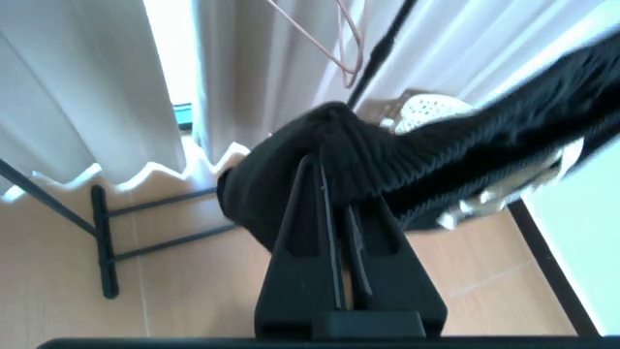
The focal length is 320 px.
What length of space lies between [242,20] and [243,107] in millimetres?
360

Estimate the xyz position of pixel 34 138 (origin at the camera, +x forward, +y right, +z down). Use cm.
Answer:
(84.7, -74.1, -9.8)

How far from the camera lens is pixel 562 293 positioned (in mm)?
1367

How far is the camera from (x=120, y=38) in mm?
628

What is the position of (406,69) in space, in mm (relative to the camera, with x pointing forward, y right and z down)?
(1124, 351, -375)

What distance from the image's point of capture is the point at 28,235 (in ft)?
3.415

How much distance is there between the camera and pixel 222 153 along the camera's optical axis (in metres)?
1.241

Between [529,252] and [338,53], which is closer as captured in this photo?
[338,53]

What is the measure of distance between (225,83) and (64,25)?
38.3 cm

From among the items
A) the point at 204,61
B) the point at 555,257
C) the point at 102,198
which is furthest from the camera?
the point at 555,257

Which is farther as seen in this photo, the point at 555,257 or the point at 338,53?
the point at 555,257

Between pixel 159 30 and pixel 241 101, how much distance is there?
1.270 ft

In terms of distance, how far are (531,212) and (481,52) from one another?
771 mm

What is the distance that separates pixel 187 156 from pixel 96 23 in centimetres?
72.5

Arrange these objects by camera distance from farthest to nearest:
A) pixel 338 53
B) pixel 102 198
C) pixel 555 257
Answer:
pixel 555 257, pixel 102 198, pixel 338 53

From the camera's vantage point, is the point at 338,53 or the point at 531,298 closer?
the point at 338,53

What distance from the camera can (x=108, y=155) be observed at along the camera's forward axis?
3.207 feet

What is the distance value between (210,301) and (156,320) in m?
0.173

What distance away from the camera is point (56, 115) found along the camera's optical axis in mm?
814

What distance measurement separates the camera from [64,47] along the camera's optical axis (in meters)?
0.606

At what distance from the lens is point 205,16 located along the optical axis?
0.623 m

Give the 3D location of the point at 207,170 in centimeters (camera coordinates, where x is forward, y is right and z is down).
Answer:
(127.1, -40.3, -1.7)

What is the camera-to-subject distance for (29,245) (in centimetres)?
102.7
